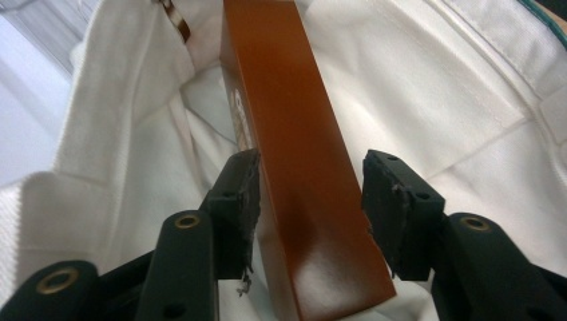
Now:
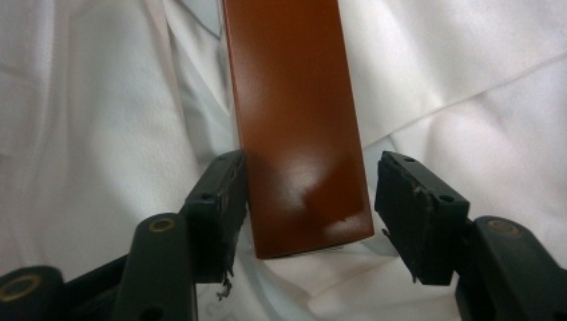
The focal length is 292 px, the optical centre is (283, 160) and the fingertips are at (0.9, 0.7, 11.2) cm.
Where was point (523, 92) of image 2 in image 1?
[482, 163]
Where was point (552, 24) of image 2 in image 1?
[487, 114]
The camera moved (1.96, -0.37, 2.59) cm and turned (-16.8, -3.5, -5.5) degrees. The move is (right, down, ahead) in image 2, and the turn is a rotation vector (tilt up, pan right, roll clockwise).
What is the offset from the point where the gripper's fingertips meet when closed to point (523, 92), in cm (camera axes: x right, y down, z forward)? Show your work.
Match in image 1: (482, 163)
Lens distortion: small
Corrected for the turn = (482, 163) rotated by (16.8, 3.5, 5.5) degrees = (519, 95)
Parallax in x = 519 − 523 = -4 px, too small to triangulate
Depth ≈ 14.6 cm
Right of the camera ≈ 12.2 cm
Down from the camera ≈ -3.4 cm
Offset = (right, down, depth) − fingertips = (12.2, -3.4, 14.6) − (0.9, 0.7, 11.2) = (11.3, -4.1, 3.4) cm
Between the fingers? no
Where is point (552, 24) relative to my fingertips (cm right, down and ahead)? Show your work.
Match in image 1: (487, 114)
Lens distortion: small
Corrected for the turn = (487, 114) rotated by (16.8, 3.5, 5.5) degrees = (543, 39)
Parallax in y = 39 − 24 = 15 px
Pixels from centre = 39 − 160 = -121 px
Depth = (focal length × move down − pixels from centre × move ahead) / parallax = (292 × (-0.37) − (-121) × 2.59) / 15 = (-108.04 − (-313.39)) / 15 = 205.35 / 15 = 13.7 cm
Right of the camera = (x − centre x) × depth / focal length = (552 − 283) × 13.7 / 292 = 12.6 cm
Down from the camera = (y − centre y) × depth / focal length = (24 − 160) × 13.7 / 292 = -6.4 cm
Offset = (right, down, depth) − fingertips = (12.6, -6.4, 13.7) − (0.9, 0.7, 11.2) = (11.7, -7.1, 2.5) cm
Between the fingers? no
